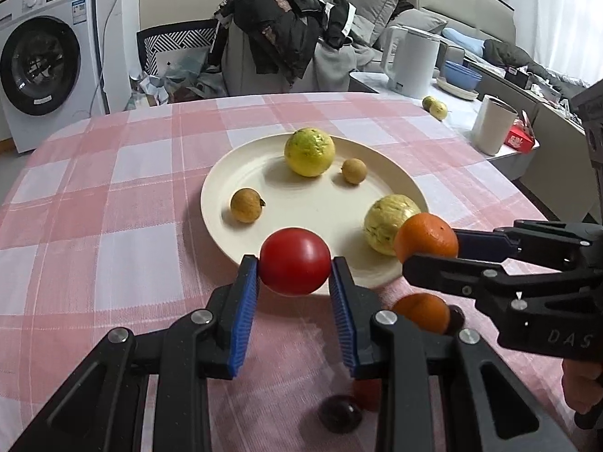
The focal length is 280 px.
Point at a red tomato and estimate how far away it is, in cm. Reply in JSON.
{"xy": [295, 262], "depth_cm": 11.0}
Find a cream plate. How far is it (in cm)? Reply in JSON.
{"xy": [328, 206], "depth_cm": 25.7}
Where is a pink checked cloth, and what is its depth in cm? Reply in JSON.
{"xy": [99, 241], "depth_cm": 20.0}
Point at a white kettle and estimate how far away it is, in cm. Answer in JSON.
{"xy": [409, 68], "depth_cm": 77.2}
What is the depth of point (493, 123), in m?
0.546
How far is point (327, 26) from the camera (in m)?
1.124
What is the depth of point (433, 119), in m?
0.465
